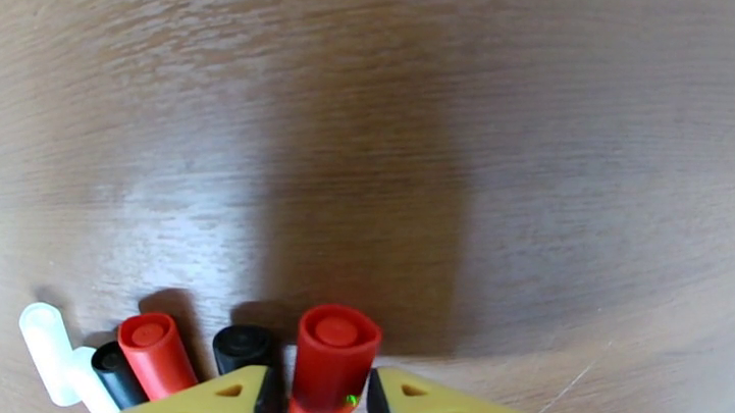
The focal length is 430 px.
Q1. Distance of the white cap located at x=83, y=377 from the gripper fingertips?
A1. The fingertips are 82 mm from the white cap located at x=83, y=377.

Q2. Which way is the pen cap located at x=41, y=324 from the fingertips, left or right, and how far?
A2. Looks like 93 mm to the left.

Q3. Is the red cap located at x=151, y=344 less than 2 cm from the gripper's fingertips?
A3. No

